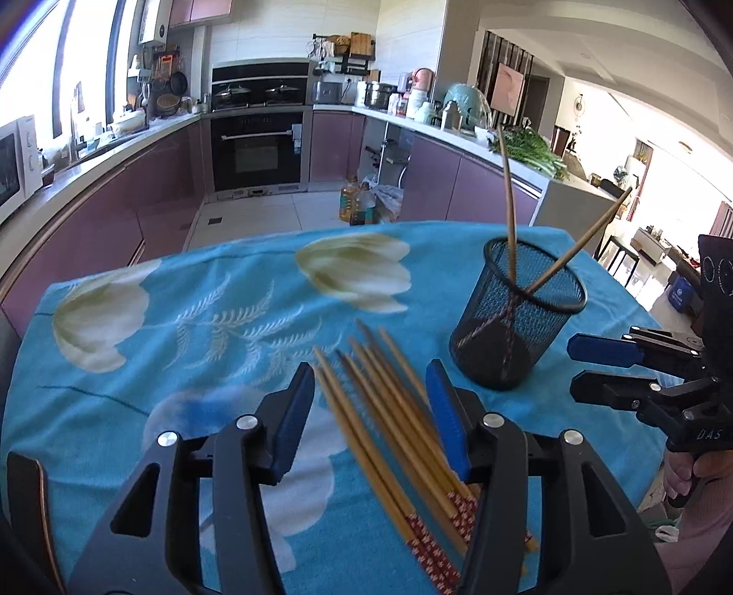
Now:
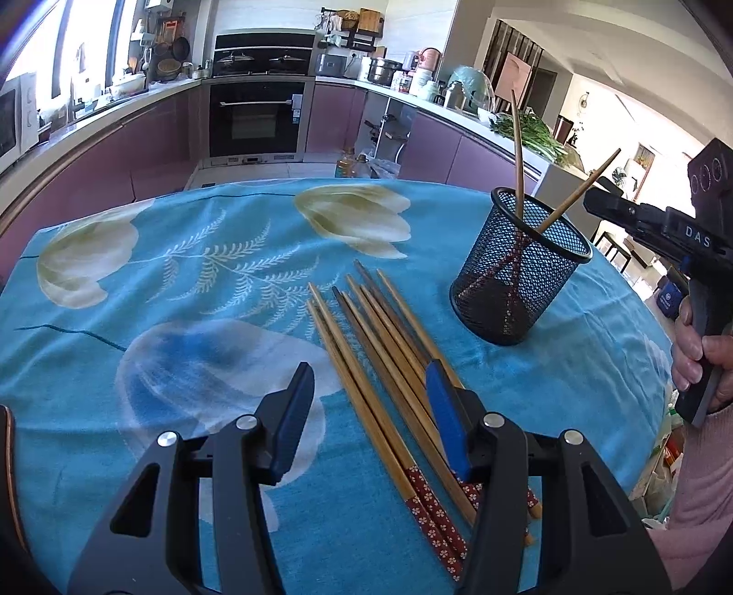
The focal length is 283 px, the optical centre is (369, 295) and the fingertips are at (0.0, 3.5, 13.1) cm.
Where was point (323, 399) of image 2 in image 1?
[331, 457]
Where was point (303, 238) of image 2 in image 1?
[306, 298]
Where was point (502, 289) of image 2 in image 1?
[500, 334]
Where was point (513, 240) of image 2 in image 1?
[507, 295]
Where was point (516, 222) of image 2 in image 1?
[508, 282]
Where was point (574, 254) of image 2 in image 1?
[568, 308]
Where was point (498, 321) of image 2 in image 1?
[497, 367]
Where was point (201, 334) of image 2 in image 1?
[217, 401]
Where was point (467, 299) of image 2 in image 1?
[466, 348]
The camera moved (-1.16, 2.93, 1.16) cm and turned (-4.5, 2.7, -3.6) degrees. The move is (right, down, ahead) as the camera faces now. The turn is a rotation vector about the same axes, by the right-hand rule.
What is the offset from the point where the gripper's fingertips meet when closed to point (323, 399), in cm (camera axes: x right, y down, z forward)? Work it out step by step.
In image 1: (331, 457)
Lens distortion: too large to triangulate
Depth by eye: about 14.9 cm
Right of the camera: about -2.6 cm
Down from the camera: about 5.8 cm
Offset = (right, down, depth) - fingertips = (-2.6, 5.8, 14.9) - (0.0, 3.5, 13.1) = (-2.6, 2.3, 1.8) cm
Between the fingers? no
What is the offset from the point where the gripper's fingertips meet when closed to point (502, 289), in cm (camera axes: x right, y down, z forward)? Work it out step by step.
In image 1: (500, 334)
Lens distortion: too large to triangulate
Depth by eye: about 18.7 cm
Right of the camera: about 9.5 cm
Down from the camera: about -0.4 cm
Offset = (right, down, depth) - fingertips = (9.5, -0.4, 18.7) - (0.0, 3.5, 13.1) = (9.5, -3.9, 5.6) cm
Between the fingers? no
